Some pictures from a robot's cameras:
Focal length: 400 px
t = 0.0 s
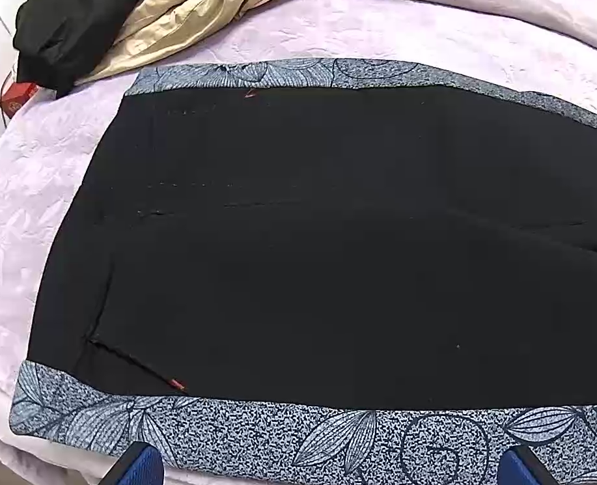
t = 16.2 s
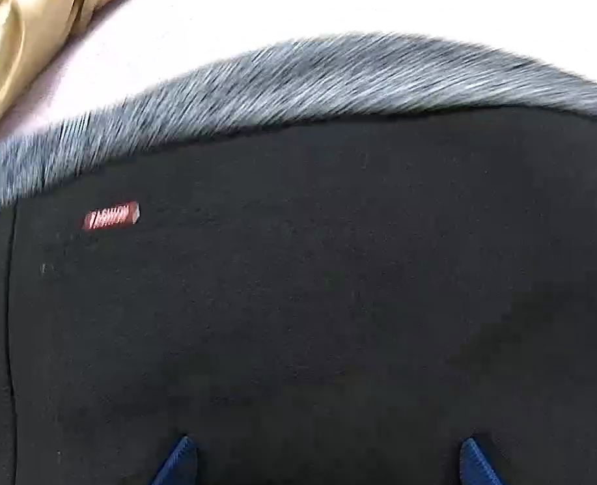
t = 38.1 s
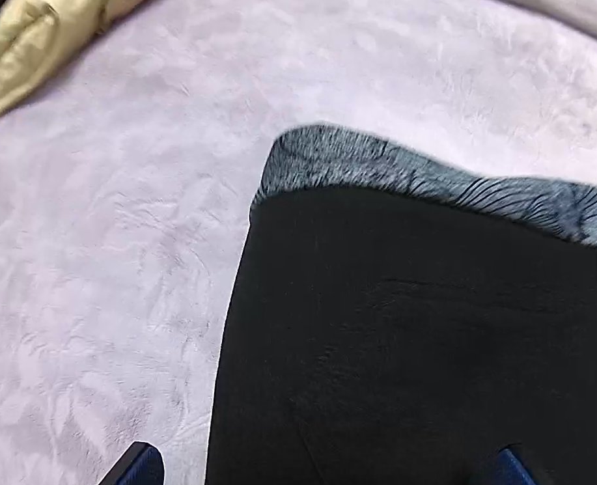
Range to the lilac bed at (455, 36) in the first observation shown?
39.9cm or so.
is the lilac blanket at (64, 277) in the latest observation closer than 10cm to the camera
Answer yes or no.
no
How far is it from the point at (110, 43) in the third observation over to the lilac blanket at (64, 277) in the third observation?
roughly 22.6cm
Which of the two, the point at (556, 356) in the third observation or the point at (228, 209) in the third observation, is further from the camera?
The point at (228, 209) in the third observation, I'd say.
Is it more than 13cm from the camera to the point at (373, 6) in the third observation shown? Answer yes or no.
yes
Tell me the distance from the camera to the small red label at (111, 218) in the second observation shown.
Depth: 13.4cm.
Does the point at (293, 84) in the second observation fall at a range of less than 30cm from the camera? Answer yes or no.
yes
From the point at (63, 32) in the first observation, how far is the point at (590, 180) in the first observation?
About 54.8cm, straight-line.
